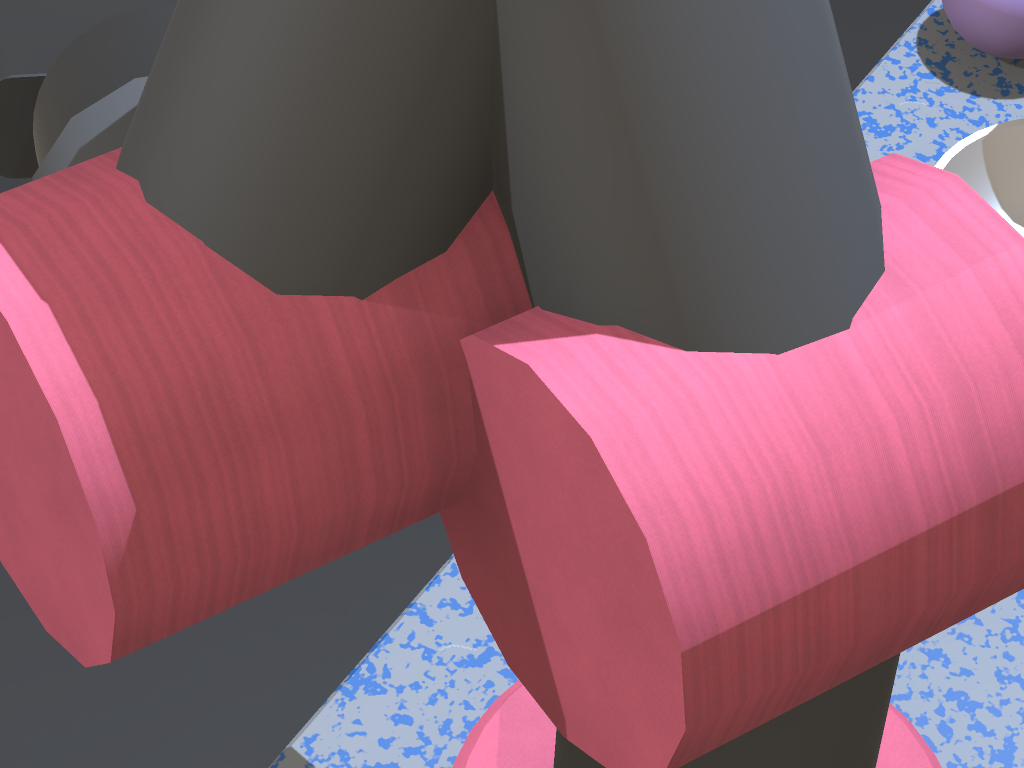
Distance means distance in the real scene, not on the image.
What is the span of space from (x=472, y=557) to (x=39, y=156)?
0.166 meters

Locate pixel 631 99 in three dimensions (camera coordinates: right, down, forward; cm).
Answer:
(2.4, -5.8, 58.7)

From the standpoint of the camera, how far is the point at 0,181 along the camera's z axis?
6.669 ft

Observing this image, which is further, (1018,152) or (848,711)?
(1018,152)

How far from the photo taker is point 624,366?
0.600m

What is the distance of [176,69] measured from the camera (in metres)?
0.613

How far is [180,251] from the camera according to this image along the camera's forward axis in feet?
1.988

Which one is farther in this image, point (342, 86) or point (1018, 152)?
point (1018, 152)

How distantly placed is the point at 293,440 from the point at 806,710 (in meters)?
0.139

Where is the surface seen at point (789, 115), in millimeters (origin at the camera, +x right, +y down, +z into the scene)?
(57, -56, 597)

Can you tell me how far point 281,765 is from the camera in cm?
80.8

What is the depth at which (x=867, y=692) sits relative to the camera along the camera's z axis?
2.199 ft

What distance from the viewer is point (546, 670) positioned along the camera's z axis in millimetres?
655

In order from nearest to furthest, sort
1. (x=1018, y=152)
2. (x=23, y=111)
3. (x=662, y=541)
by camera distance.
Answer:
(x=662, y=541) < (x=23, y=111) < (x=1018, y=152)

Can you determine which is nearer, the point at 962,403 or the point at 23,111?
the point at 962,403

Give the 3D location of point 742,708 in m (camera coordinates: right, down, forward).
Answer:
(0.049, 0.069, 0.611)

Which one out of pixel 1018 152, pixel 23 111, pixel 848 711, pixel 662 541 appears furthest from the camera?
pixel 1018 152

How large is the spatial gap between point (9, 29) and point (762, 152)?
26.6 cm

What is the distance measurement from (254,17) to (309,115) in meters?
0.023

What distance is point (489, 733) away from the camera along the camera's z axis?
2.543ft

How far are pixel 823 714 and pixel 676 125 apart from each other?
0.153 meters

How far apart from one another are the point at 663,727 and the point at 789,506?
5.6cm

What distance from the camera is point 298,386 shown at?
1.999 ft
